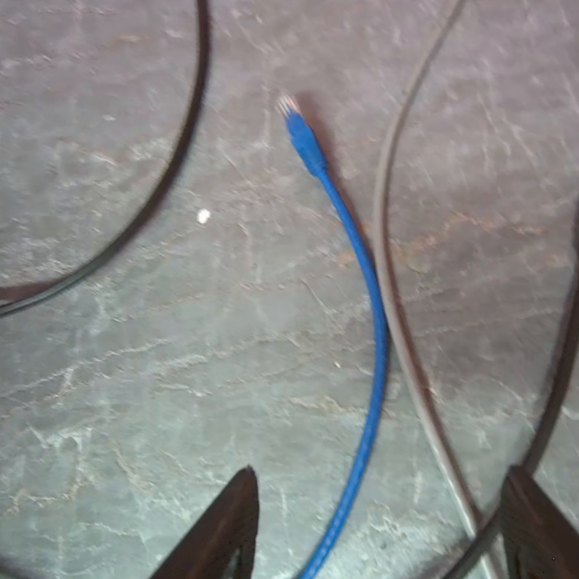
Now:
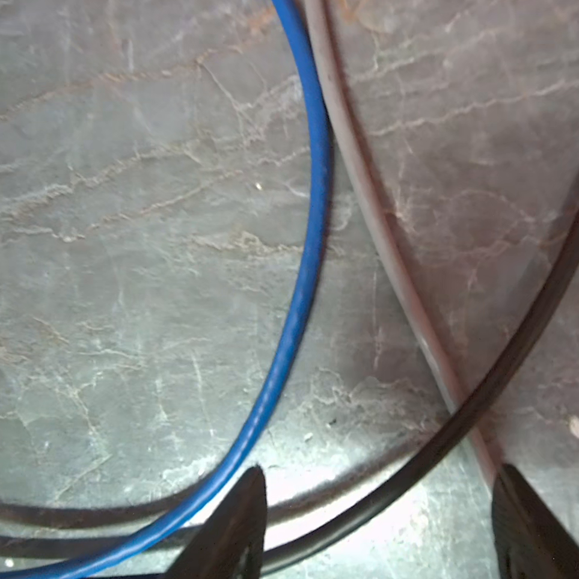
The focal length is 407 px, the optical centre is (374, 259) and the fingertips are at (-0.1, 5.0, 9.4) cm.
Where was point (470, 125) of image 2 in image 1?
[478, 334]
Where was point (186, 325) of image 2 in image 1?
[279, 463]
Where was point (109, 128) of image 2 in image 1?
[238, 319]
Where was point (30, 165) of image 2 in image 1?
[179, 340]
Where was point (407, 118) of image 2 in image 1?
[438, 326]
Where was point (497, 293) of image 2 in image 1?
[500, 450]
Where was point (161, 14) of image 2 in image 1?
[281, 250]
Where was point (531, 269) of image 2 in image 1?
[522, 433]
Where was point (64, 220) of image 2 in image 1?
[198, 381]
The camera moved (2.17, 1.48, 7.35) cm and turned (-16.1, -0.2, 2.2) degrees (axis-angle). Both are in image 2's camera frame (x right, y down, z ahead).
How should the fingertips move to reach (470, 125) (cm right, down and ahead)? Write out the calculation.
In image 1: (478, 334)
Lens distortion: small, but non-square pixels can throw off triangulation
Estimated depth ~ 12.6 cm
Right of the camera ~ 3.0 cm
Down from the camera ~ -3.9 cm
From the fingertips = (right, down, depth) - fingertips = (3.0, -3.9, 12.6) - (-0.1, 5.0, 9.4) = (3.1, -8.9, 3.2) cm
Is that point where the fingertips would close? no
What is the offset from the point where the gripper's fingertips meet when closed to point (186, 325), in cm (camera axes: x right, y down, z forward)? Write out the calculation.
In image 1: (279, 463)
Lens distortion: small
Corrected for the turn = (279, 463) rotated by (16.1, 0.2, -2.2) degrees = (294, 338)
Shift in x = 294 - 186 = 108 px
Pixels from centre = 294 - 374 = -80 px
Depth = (focal length * move right - pixels from centre * move ahead) / shift = (407 * 2.17 - (-80) * 7.35) / 108 = (883.19 - (-588)) / 108 = 1471.19 / 108 = 13.6 cm
Right of the camera = (x - centre x) * depth / focal length = (186 - 374) * 13.6 / 407 = -6.3 cm
Down from the camera = (y - centre y) * depth / focal length = (325 - 259) * 13.6 / 407 = 2.2 cm
From the fingertips = (right, down, depth) - fingertips = (-6.3, 2.2, 13.6) - (-0.1, 5.0, 9.4) = (-6.2, -2.8, 4.2) cm
Is that point where the fingertips would close? no
